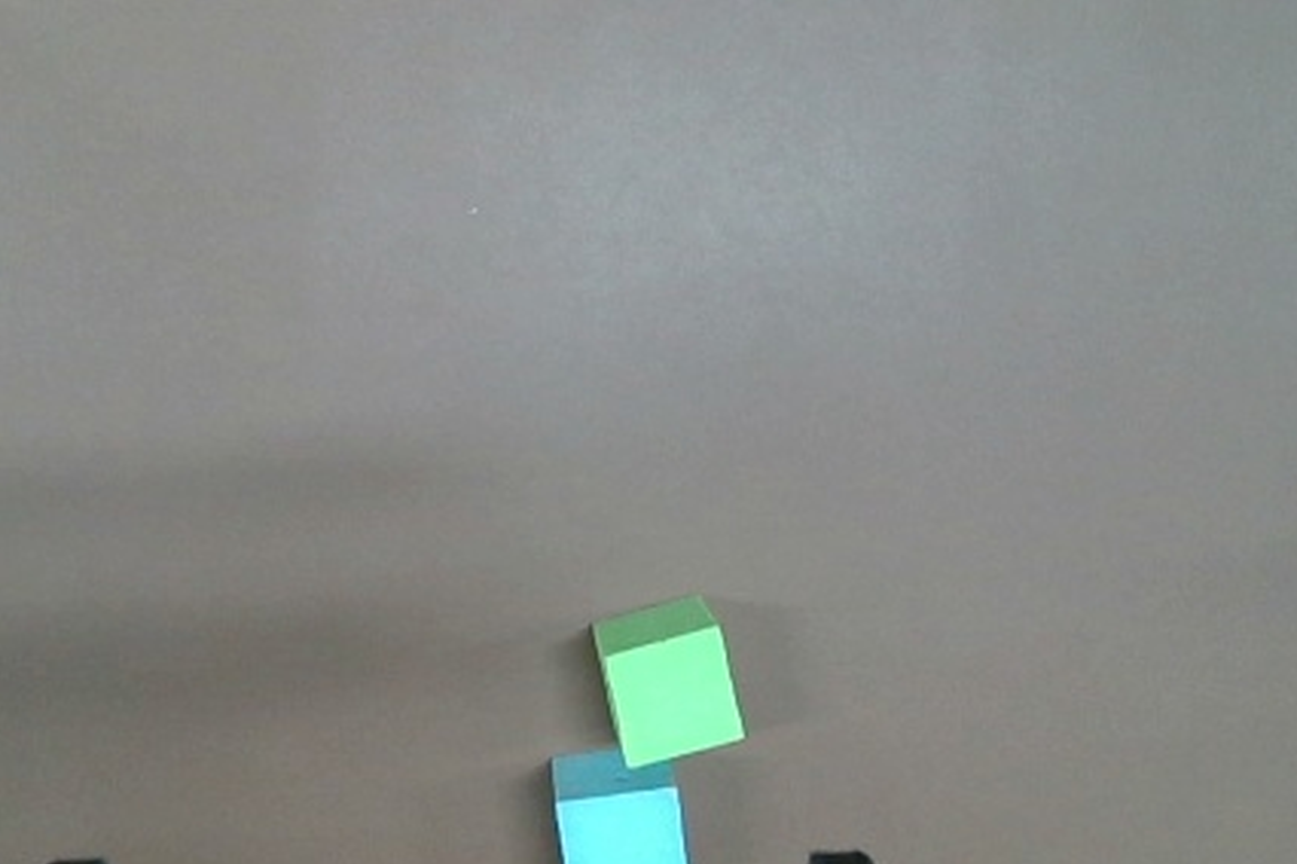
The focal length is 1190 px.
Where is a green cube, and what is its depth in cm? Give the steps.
Position in the image: (669, 682)
Opposite edges: (651, 609), (688, 755)
Span in pixels = sqrt((688 - 651)^2 + (755 - 609)^2) = 151 px
True span: about 7.4 cm
Distance from the camera = focal length * true span / span in pixels = 1190 * 7.4 / 151 = 58.3 cm
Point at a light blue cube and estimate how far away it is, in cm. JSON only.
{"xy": [621, 831], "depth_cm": 58.7}
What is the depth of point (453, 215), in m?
0.599
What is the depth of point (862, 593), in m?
0.629
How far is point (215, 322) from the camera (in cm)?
60.2
